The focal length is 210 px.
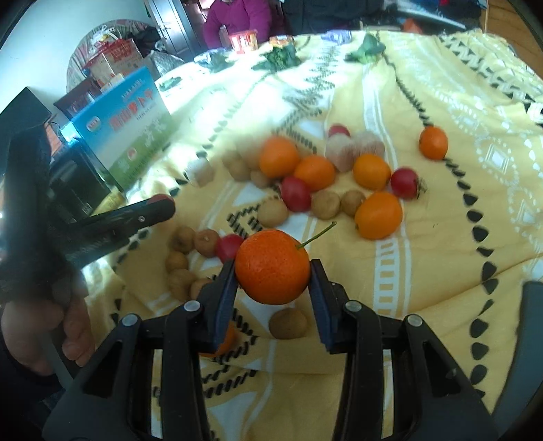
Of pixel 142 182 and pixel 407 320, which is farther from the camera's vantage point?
pixel 142 182

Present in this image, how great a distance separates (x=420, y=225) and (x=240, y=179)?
7.40 inches

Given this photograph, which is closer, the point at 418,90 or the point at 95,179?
the point at 95,179

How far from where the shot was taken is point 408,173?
0.152 metres

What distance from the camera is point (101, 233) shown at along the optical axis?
93 mm

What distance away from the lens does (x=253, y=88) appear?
0.364 metres

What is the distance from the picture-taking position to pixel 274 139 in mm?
222

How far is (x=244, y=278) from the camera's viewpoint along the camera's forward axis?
0.102m

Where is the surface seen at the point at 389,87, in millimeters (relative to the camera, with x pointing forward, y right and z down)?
(282, 213, -237)

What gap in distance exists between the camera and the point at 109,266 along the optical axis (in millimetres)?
194

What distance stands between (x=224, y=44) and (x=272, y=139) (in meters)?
1.471

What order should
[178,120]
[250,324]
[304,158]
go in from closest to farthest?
[250,324] < [304,158] < [178,120]

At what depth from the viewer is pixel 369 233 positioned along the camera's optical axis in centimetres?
14.8

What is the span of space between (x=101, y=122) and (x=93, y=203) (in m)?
0.120

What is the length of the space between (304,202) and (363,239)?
5.9cm

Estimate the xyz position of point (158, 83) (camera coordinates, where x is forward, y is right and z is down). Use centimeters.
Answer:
(79.1, -57.1, -68.8)

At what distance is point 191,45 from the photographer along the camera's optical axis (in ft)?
5.901

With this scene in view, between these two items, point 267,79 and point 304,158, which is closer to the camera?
point 304,158

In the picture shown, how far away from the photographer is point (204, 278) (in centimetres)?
15.4

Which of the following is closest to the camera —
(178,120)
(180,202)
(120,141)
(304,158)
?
(304,158)

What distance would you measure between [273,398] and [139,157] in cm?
37.0

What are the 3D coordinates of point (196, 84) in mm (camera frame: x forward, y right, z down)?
(535, -236, -425)

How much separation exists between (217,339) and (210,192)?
190mm
